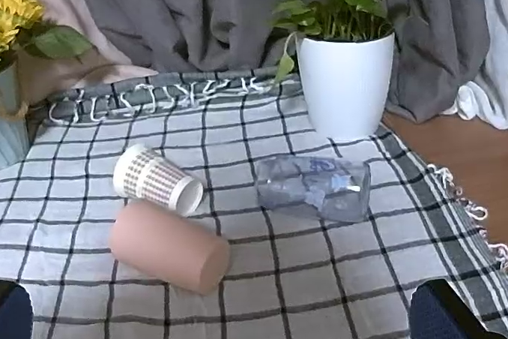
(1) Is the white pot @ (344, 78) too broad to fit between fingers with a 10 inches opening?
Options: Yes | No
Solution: No
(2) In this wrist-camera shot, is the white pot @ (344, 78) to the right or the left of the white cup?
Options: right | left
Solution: right
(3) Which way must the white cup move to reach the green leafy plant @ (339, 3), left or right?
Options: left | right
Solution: right
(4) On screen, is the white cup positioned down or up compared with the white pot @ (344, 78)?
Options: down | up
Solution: down
